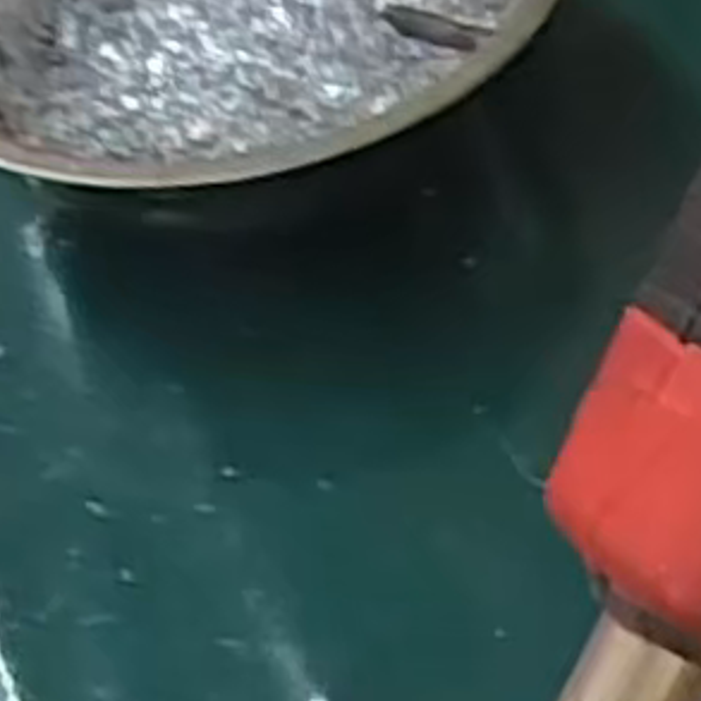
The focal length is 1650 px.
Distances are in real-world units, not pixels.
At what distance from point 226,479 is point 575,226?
0.310 feet

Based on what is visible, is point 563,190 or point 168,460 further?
point 563,190

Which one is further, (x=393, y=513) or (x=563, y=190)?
(x=563, y=190)

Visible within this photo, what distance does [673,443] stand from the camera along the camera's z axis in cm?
13.5

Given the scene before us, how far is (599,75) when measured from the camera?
35.1 centimetres

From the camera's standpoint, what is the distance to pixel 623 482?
13.9cm

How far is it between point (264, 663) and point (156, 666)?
17mm

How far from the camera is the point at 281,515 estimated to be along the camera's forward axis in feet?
0.92

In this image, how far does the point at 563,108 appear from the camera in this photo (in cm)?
34.6

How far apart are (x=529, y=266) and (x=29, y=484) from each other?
0.10m

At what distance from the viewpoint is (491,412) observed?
0.29 m

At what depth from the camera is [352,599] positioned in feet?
0.87

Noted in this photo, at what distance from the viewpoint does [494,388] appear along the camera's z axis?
29.9 centimetres

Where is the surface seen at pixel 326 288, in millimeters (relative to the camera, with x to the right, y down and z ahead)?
(-4, -12, 316)

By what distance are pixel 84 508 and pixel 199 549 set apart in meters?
0.02

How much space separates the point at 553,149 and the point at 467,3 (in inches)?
1.53

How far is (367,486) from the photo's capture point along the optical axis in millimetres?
282

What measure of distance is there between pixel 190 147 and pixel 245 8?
0.115ft

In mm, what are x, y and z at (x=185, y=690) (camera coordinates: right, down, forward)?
(-25, 52, 256)

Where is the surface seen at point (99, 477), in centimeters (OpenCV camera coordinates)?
(-4.3, 2.2, 29.3)
